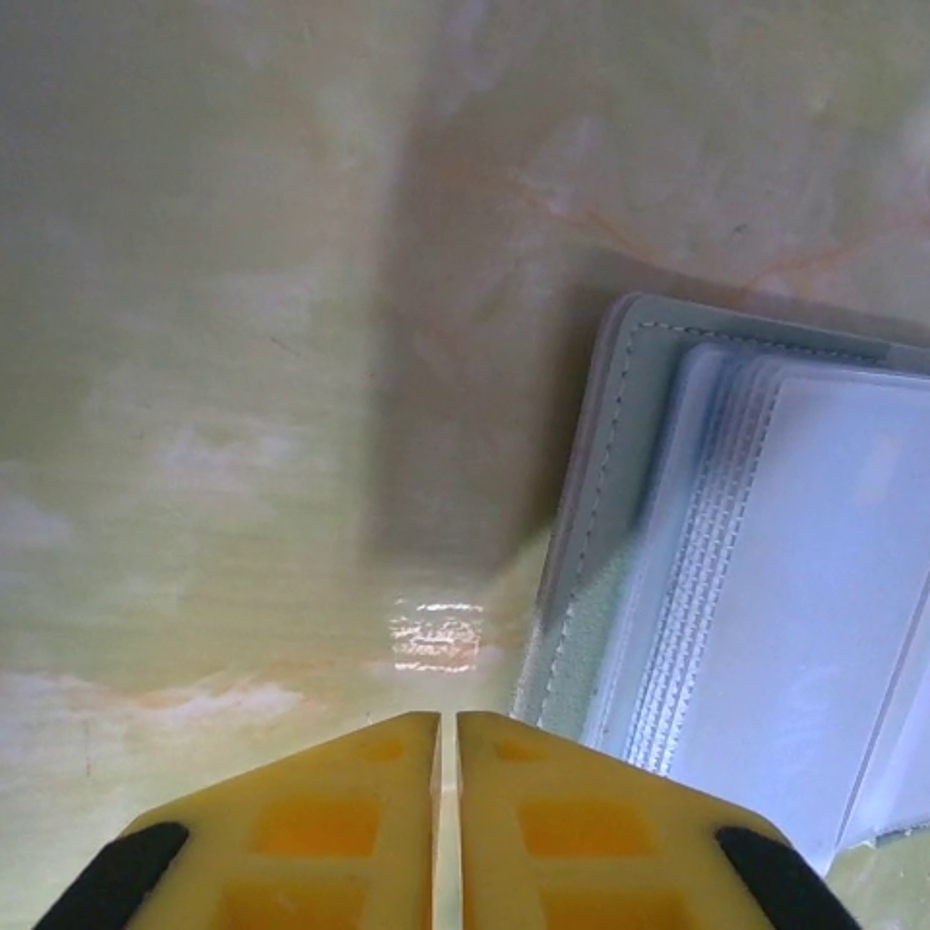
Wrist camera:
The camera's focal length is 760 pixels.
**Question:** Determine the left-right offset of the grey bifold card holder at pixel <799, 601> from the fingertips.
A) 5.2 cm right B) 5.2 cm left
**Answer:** A) 5.2 cm right

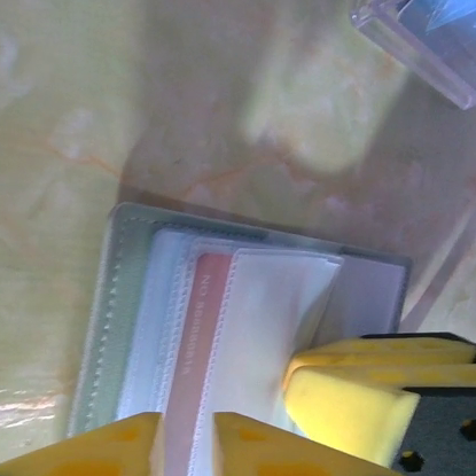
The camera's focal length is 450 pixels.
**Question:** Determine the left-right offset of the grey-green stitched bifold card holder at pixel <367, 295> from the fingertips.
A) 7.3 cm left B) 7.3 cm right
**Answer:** B) 7.3 cm right

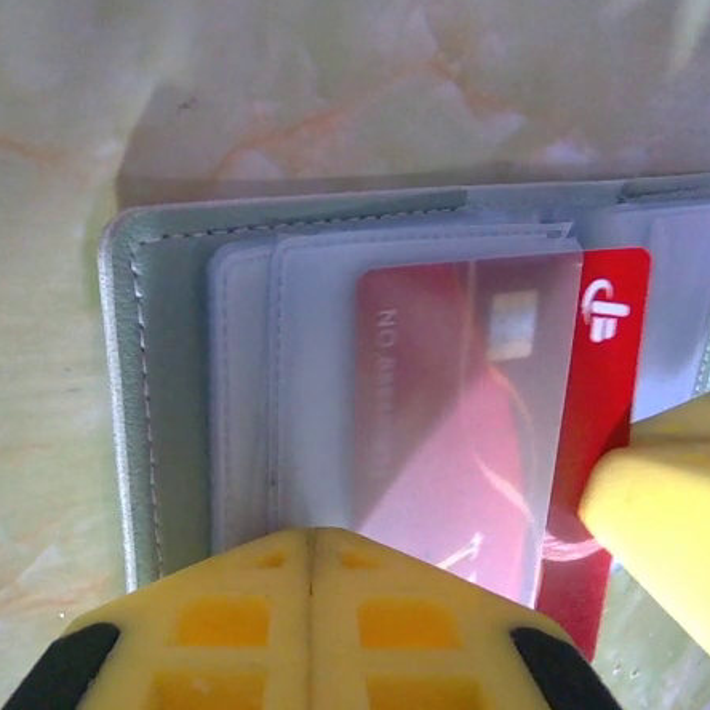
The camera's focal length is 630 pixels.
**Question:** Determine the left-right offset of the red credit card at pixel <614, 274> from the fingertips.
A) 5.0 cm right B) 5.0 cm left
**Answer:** A) 5.0 cm right

